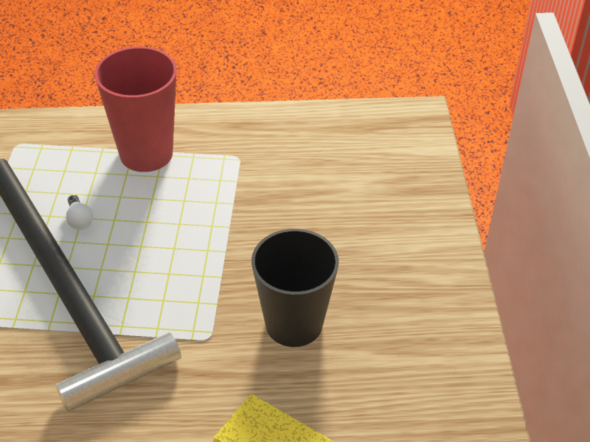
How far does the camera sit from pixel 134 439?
88.2 cm

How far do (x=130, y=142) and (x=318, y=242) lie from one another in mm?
263

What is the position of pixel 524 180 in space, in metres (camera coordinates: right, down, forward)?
(0.271, -0.047, 1.209)

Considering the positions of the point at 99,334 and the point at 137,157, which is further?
the point at 137,157

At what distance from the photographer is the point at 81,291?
0.961 metres

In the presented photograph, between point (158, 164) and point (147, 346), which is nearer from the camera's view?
point (147, 346)

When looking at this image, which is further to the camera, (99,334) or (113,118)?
(113,118)

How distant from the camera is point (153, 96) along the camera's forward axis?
1024 mm

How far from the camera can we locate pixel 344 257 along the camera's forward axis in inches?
40.49

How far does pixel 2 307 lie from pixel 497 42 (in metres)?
2.054

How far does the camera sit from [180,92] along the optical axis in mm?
2610

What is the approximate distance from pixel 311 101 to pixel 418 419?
0.442m

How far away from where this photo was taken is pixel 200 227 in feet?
3.451

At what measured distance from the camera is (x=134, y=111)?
3.387ft

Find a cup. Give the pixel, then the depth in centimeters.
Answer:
[294, 272], 95.9 centimeters

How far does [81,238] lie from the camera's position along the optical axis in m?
1.040

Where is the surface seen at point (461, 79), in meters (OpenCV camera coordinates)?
(0.432, -0.367, 2.656)

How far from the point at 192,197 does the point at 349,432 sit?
32.3cm

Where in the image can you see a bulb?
(78,214)
